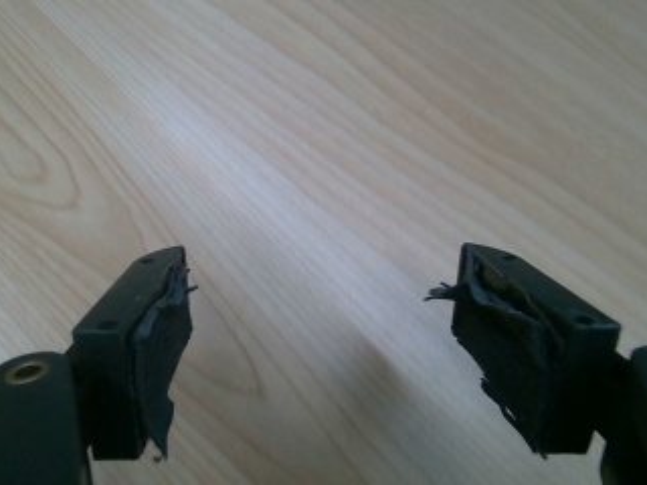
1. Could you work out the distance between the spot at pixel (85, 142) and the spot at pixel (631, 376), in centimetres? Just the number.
14.6
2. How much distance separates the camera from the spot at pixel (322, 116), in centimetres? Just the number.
16.0
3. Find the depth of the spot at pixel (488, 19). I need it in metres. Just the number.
0.210
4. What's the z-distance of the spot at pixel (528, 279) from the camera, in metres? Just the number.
0.083
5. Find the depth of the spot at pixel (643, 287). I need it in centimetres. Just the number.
15.7
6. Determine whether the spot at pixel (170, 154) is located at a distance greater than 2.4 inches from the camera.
Yes
